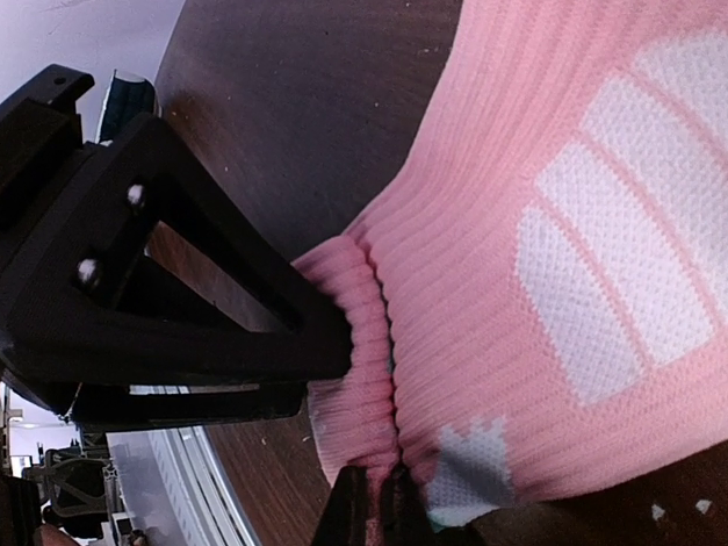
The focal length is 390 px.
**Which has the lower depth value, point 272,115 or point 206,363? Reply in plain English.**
Point 206,363 sits closer.

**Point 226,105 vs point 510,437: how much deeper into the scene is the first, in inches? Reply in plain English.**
Estimated 6 inches.

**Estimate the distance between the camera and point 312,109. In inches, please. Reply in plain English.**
5 inches, roughly.

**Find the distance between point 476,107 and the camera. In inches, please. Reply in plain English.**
Maybe 3 inches.

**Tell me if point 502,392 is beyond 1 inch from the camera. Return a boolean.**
True

